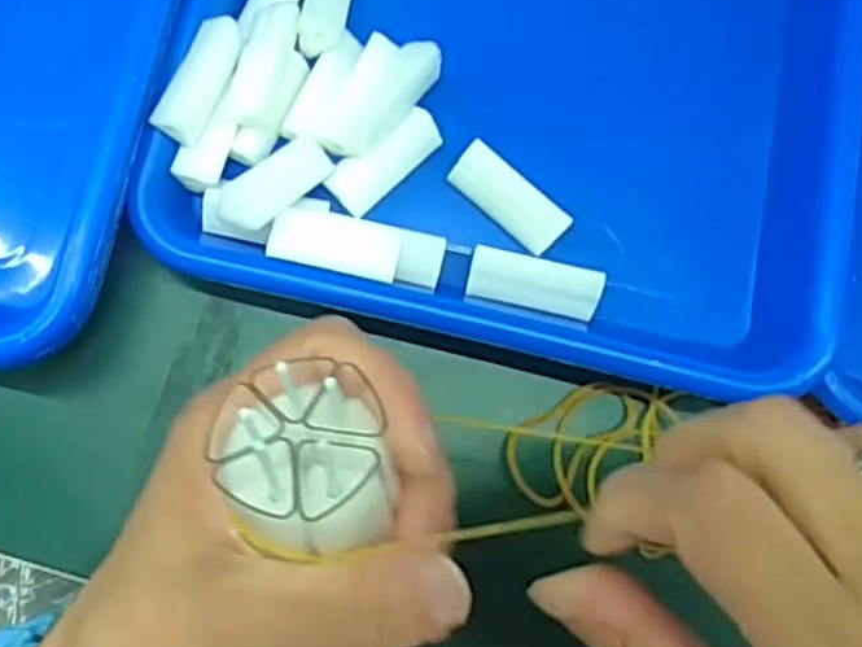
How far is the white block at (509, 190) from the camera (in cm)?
29.0
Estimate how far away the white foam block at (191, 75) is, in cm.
29.1
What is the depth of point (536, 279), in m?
0.275
